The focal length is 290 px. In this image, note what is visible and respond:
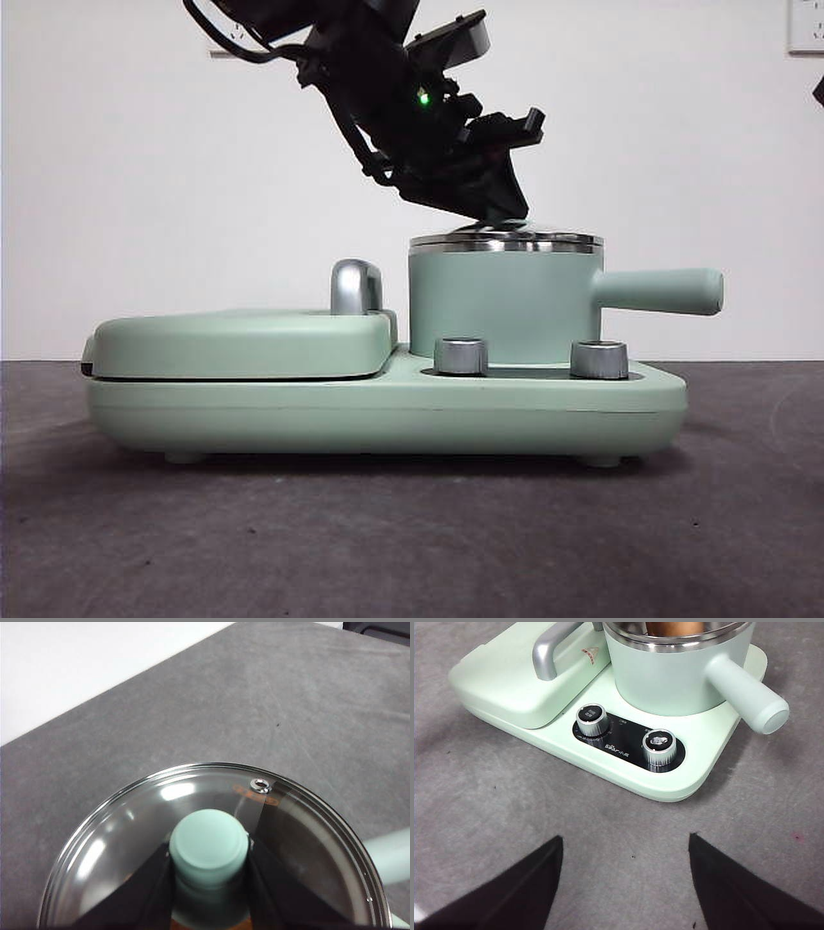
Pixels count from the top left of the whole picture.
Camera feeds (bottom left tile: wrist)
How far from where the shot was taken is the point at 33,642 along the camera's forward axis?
400 millimetres

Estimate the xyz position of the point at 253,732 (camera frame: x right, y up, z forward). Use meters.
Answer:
(0.066, 0.066, 0.434)

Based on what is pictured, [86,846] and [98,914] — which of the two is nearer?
[98,914]

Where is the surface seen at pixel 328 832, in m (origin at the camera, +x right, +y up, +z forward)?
(0.064, -0.031, 0.158)

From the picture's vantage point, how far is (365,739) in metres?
0.414

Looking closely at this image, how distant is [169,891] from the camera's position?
0.097 m

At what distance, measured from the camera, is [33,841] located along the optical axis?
0.324 meters

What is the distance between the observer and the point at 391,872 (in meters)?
0.175

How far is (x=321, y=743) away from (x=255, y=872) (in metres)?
0.360

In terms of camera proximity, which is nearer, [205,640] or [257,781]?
[257,781]

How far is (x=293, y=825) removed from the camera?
0.167 m

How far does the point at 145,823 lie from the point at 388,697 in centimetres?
47.3

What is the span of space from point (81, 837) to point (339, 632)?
0.689 m

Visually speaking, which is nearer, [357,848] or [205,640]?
[357,848]

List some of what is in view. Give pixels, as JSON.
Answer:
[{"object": "glass", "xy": [128, 833]}]

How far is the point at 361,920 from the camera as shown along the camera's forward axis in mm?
133

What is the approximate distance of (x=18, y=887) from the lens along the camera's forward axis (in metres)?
0.290

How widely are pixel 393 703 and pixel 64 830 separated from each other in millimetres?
506
